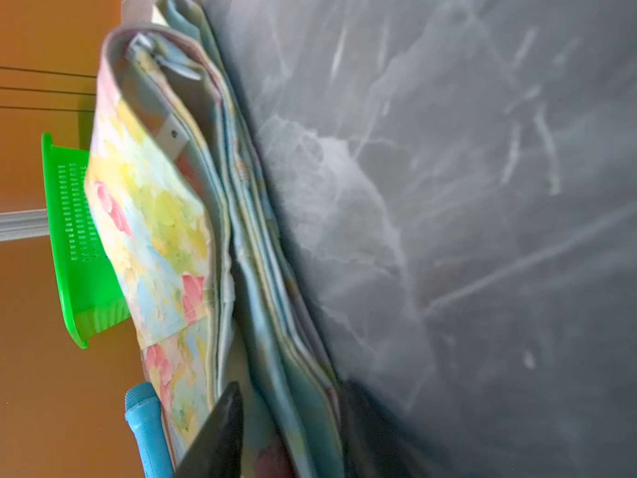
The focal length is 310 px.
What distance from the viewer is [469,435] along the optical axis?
0.07m

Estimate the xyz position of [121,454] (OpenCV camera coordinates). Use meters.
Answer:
(-0.400, 0.404, 0.618)

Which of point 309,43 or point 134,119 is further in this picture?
point 134,119

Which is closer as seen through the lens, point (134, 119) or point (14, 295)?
point (134, 119)

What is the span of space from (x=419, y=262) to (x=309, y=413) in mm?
62

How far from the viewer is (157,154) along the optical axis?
0.373 ft

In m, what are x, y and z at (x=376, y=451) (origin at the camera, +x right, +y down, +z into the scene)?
(0.012, 0.043, 0.071)

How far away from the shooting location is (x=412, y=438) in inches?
3.32

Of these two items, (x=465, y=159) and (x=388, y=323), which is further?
(x=388, y=323)

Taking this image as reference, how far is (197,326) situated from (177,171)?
0.06 metres

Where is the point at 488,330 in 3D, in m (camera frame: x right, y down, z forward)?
(0.033, 0.016, 0.065)

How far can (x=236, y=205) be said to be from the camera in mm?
112

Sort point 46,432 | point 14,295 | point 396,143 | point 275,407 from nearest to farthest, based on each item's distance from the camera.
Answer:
point 396,143, point 275,407, point 46,432, point 14,295

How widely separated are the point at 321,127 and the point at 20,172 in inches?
28.58

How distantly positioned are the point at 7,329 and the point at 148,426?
1.397 ft

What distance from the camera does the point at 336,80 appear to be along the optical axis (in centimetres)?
8.5

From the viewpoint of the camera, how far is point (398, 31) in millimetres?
68

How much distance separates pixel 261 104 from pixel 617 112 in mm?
102

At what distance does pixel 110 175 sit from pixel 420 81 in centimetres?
14.7

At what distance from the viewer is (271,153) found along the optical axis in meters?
0.12

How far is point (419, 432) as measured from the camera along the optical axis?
0.08 meters

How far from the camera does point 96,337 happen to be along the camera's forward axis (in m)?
0.66

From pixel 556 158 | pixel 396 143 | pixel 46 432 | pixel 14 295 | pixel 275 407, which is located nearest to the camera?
pixel 556 158
